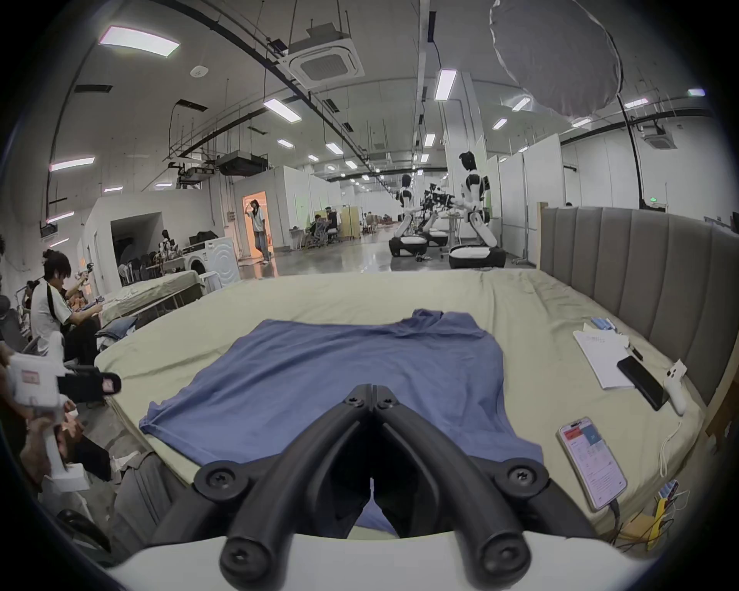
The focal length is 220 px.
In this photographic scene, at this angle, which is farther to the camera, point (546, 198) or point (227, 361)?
point (546, 198)

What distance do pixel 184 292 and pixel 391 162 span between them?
8.791m

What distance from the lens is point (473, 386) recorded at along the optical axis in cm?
32.4

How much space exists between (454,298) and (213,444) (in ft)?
2.548

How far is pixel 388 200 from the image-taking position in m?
7.852

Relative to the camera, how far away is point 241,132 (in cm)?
577.6

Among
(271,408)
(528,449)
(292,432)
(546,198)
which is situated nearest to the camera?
(528,449)

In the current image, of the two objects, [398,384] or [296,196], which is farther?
[296,196]

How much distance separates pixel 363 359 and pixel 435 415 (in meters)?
0.203

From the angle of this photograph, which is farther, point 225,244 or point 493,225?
point 493,225

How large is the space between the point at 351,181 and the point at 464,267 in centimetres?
708.3

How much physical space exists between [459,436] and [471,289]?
672mm

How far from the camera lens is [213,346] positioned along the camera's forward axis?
0.531 m

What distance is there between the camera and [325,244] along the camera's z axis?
748.3cm

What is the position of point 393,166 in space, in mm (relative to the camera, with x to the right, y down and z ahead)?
(1019, -5411, 8073)

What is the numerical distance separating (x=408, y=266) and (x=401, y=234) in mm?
887

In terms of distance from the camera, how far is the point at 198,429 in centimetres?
25.2

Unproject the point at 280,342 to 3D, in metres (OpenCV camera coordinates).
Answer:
(-0.231, 0.120, 0.531)

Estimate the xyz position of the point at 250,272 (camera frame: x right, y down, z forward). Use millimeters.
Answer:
(-3058, -610, 5101)

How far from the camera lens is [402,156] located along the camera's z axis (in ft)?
25.968

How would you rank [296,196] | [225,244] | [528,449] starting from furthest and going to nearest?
[296,196] > [225,244] > [528,449]

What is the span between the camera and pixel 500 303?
2.107ft

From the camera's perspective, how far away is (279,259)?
6430 millimetres
